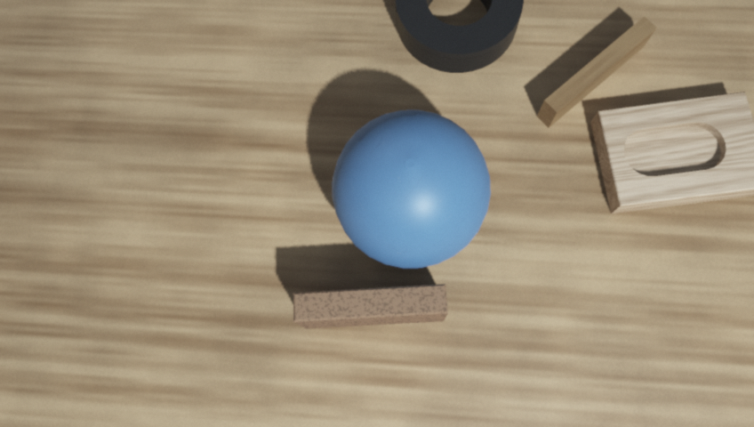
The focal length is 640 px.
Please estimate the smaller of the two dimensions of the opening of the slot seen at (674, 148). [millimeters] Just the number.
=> 23
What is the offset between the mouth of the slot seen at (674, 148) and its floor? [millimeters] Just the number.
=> 5
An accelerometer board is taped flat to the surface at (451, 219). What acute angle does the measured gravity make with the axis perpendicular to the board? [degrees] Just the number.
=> 50
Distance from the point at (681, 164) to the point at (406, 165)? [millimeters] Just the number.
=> 140
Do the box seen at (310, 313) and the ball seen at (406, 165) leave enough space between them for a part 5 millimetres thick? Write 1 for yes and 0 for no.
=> 1
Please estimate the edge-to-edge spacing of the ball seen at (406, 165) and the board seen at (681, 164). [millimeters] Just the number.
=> 61
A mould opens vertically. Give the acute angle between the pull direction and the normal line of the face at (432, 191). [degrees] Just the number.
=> 23
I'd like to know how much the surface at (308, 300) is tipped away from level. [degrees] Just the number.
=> 0
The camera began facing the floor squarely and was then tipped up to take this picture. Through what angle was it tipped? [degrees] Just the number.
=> 15
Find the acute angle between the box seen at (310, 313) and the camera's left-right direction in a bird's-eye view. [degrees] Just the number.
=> 3
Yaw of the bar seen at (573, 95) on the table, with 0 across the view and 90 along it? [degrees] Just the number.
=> 40
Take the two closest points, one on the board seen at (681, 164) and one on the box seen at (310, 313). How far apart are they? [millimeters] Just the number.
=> 88
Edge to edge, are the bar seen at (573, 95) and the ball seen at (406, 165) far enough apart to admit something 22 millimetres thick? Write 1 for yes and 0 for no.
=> 1
